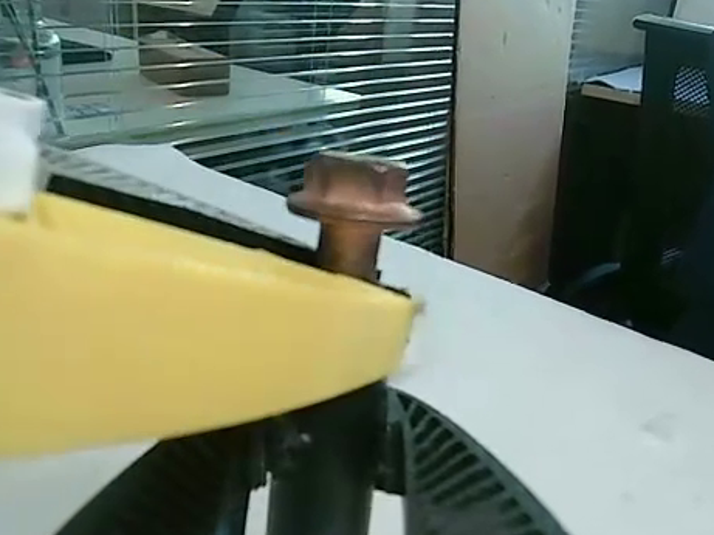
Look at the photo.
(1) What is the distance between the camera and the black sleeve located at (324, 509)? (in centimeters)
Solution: 12.6 cm
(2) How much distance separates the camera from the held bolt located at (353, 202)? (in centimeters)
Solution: 11.9 cm
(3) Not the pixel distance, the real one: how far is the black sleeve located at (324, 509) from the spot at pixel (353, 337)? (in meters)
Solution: 0.036 m
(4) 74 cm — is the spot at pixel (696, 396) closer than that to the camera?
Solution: yes
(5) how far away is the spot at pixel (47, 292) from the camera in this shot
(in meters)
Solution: 0.072 m
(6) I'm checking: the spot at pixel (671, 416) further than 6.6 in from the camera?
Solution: yes
